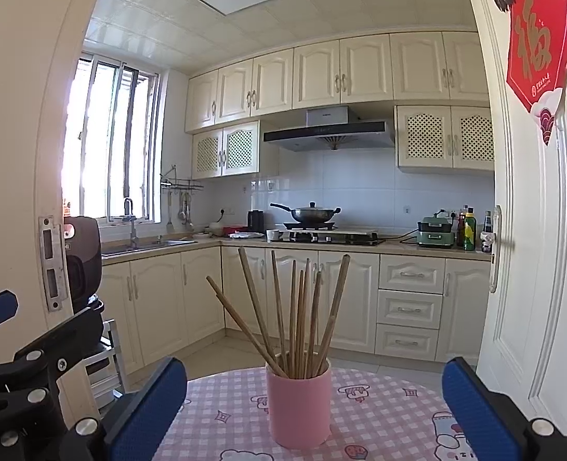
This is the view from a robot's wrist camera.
Tell me the distance from the viewpoint to the cup at 299,411. I need it in feet.
1.1
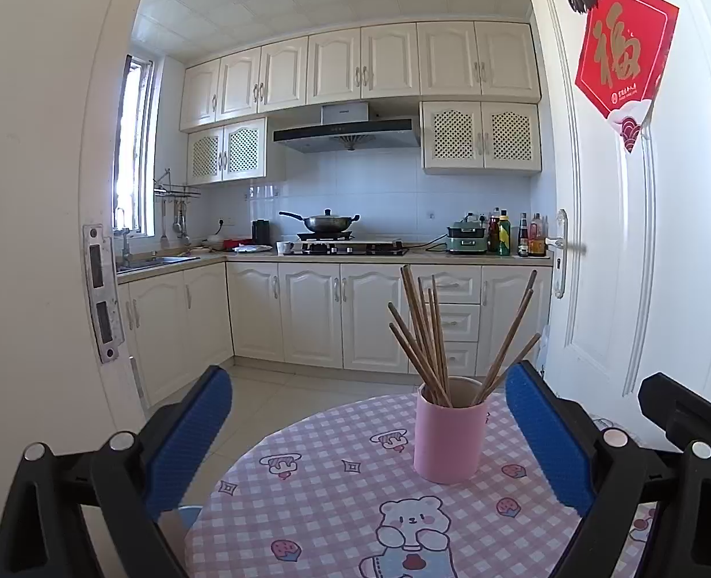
Tell me the distance from the viewpoint to pixel 462,521. I need it in feet.
1.0
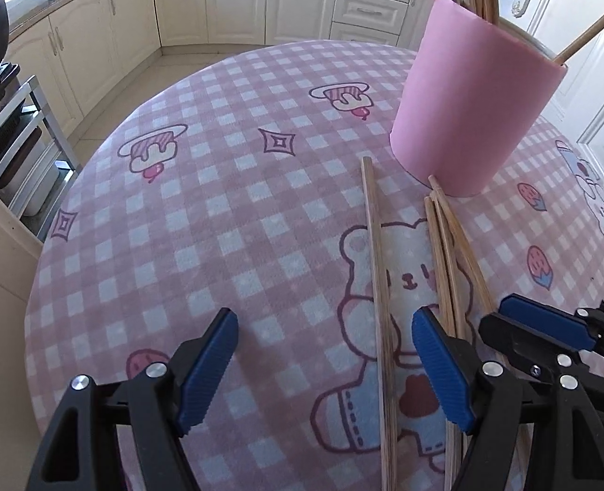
Tell me the distance from the viewpoint to pixel 292,443. I need it in feet.
0.3
